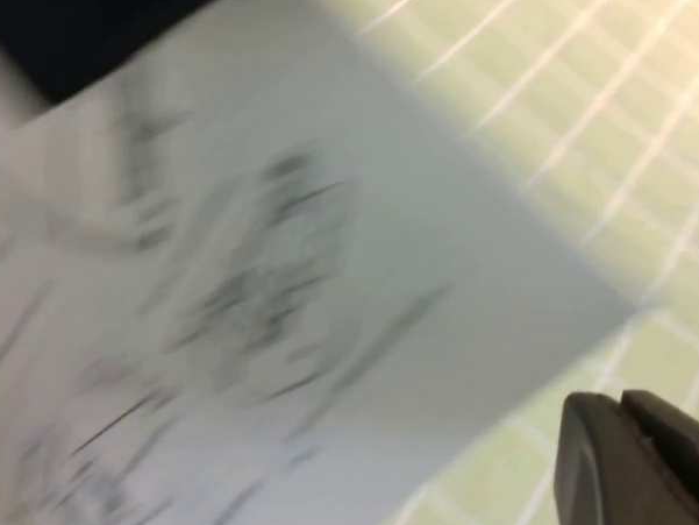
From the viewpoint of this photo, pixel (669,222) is 0.408 m away.
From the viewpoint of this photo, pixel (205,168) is 0.323 m away.
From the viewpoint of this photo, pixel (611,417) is 0.100 m away.
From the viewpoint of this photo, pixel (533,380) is 0.328 m away.
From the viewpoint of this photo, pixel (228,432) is 0.262 m away.
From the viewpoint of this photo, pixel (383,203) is 0.357 m away.
